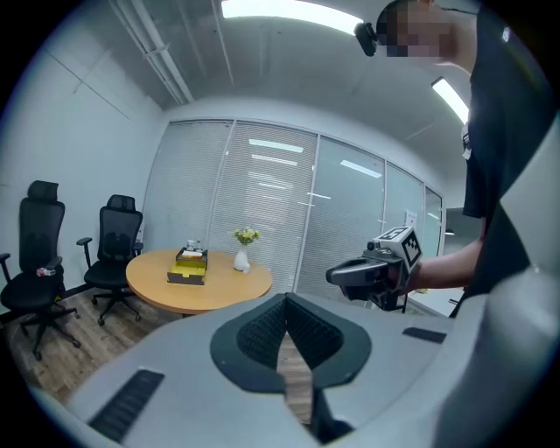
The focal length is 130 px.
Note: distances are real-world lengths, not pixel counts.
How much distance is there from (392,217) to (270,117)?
2.17 m

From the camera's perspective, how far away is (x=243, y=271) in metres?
0.93

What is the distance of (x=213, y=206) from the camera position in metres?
1.42

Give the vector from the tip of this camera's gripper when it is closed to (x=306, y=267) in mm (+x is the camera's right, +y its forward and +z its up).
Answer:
(286, 1370, -440)

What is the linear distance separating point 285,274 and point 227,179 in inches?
50.86

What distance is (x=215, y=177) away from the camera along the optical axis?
4.668 feet

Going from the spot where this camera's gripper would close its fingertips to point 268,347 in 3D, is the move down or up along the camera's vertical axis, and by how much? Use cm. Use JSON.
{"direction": "down", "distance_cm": 2.9}

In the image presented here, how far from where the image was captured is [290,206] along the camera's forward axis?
1.47 meters

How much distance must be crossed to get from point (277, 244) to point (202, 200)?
102.6 centimetres

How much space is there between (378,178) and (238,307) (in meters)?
2.15

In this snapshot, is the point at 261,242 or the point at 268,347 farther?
the point at 261,242

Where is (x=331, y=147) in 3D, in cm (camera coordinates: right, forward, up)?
(64.5, 150.9, 100.7)

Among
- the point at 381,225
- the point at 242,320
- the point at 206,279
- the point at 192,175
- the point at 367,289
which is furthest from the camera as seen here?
the point at 381,225

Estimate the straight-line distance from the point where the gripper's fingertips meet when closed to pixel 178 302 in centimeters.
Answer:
58.1

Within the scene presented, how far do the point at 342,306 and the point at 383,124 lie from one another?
2.87 metres

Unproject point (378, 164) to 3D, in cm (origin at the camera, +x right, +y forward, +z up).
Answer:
(140.0, 155.9, 86.9)

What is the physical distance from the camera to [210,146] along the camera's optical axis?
55.76 inches

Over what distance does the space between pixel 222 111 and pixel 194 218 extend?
1.51 m

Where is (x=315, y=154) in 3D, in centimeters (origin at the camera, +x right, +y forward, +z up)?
(41.9, 148.8, 87.1)

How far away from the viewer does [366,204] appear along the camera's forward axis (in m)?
1.53

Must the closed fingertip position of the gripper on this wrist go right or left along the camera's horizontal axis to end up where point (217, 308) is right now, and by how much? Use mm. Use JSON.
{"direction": "left", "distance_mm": 269}

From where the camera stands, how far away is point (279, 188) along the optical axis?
1.47 metres

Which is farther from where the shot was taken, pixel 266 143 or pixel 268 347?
pixel 266 143

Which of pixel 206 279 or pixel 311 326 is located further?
pixel 206 279

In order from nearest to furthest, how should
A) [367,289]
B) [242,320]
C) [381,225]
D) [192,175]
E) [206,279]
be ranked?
[242,320] < [367,289] < [206,279] < [192,175] < [381,225]

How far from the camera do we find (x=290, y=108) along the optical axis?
1.47 meters

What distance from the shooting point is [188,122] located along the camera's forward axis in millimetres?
1387
